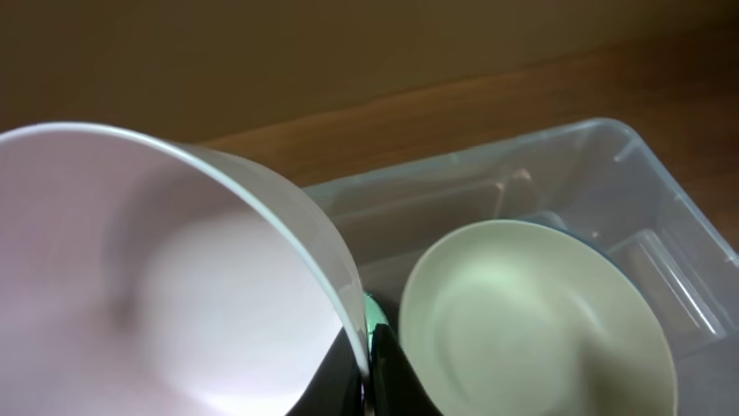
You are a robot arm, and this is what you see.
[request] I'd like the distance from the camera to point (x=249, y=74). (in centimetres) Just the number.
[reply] 43.2
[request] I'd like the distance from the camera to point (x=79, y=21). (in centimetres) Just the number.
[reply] 33.9
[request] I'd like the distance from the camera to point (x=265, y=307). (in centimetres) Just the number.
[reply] 13.5
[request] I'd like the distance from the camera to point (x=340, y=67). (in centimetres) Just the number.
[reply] 45.6
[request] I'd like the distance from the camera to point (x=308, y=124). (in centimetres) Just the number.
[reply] 50.2
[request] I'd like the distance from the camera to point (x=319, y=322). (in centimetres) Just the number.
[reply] 13.2
